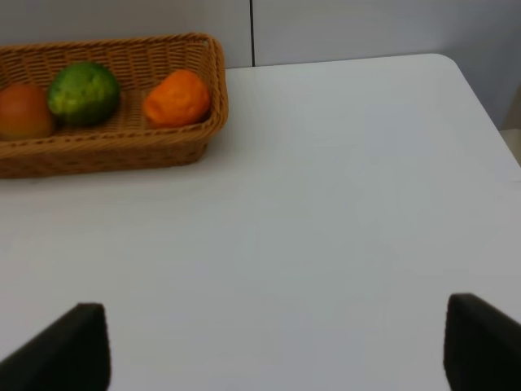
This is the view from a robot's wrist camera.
Query: How far is the orange at (x=177, y=102) laterally from where the fingertips are in centimeters? Round it.
Result: 9 to the left
Query: how far are the fingertips from the tan basket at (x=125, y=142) in centimeters? Round it.
Result: 40
Query: Quick check: fingertips to the orange at (x=177, y=102), along the approach axis, how far in centimeters? Round it.
Result: 42
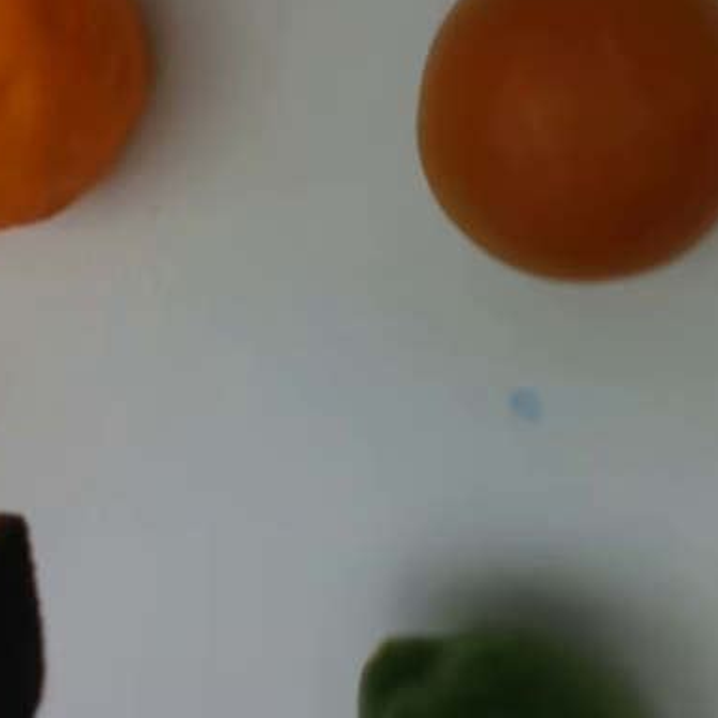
Query: how far are the fingertips from the green fruit in centimeters? Round it.
Result: 11
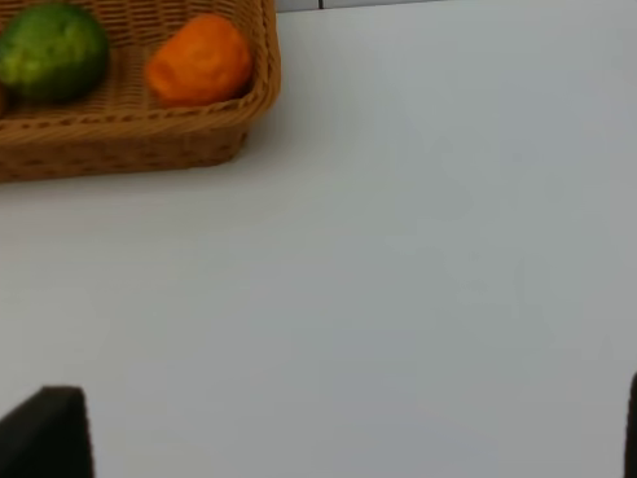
Query: how far are the fingertips from the tan basket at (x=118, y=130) in centimeters? Round it.
Result: 40
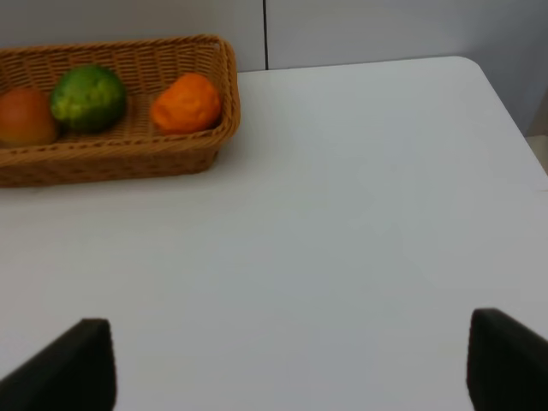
Query: how far are the fingertips from the orange at (x=187, y=109) in centimeters? Round it.
Result: 42
